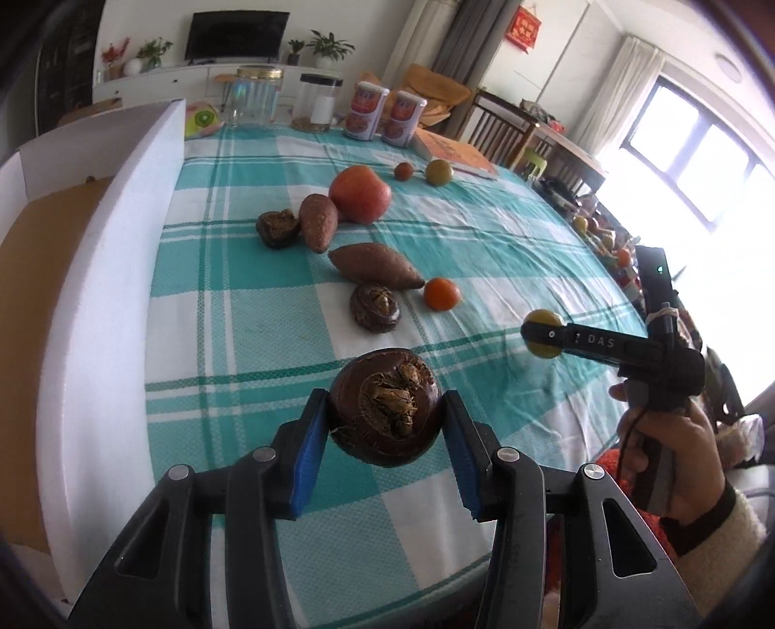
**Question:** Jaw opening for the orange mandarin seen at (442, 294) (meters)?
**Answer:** A gripper closing on the orange mandarin seen at (442, 294) needs an opening of about 0.034m.

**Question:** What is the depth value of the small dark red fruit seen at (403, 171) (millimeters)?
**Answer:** The camera is separated from the small dark red fruit seen at (403, 171) by 428mm.

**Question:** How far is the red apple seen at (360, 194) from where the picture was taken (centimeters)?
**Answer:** Relative to the camera, the red apple seen at (360, 194) sits at a depth of 28.7cm.

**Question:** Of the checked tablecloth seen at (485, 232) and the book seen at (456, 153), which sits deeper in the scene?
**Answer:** Depth comparison of the checked tablecloth seen at (485, 232) and the book seen at (456, 153): the farther is the book.

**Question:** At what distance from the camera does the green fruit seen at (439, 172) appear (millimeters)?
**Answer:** The depth of the green fruit seen at (439, 172) is 451mm.

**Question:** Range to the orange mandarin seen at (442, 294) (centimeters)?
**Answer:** The orange mandarin seen at (442, 294) sits 26.8cm from the camera.

